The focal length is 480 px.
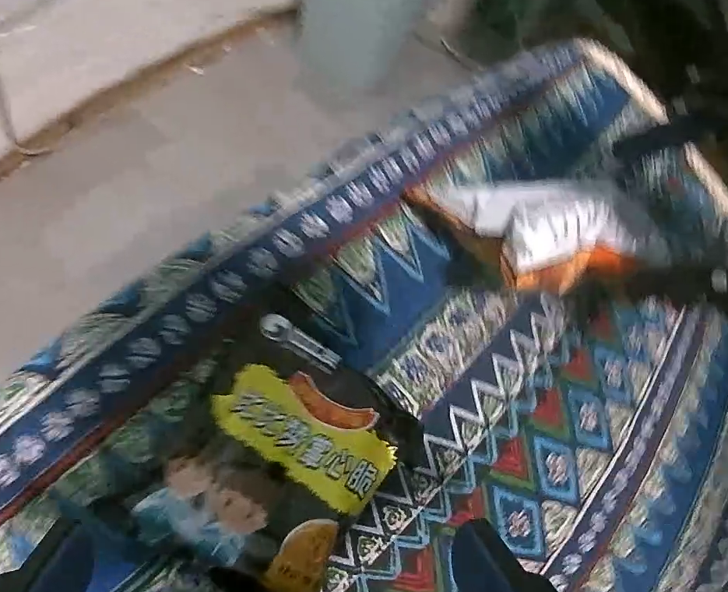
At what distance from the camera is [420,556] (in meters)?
0.161

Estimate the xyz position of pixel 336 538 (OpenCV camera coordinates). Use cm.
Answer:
(-0.6, 7.0, 12.6)

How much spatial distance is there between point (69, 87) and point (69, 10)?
0.137 m

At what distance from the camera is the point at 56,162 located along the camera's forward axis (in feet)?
1.946

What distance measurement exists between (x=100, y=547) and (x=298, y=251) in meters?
0.130

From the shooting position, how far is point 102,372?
142 mm

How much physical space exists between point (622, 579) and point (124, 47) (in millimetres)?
829

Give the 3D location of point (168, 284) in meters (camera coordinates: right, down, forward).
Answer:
(-0.068, -0.005, 0.159)

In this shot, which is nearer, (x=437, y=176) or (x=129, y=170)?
(x=437, y=176)

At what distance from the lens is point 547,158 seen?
0.824 ft

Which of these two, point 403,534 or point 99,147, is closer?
point 403,534

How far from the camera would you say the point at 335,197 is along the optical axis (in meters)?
0.193

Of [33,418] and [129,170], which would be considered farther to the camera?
[129,170]

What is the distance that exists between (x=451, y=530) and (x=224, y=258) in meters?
0.135

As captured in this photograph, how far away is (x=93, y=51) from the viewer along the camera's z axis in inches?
22.10

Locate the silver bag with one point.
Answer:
(545, 229)

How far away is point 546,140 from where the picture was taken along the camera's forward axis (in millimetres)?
255

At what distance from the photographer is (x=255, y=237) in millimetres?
176

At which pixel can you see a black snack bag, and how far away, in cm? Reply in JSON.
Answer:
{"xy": [273, 472], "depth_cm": 12.8}
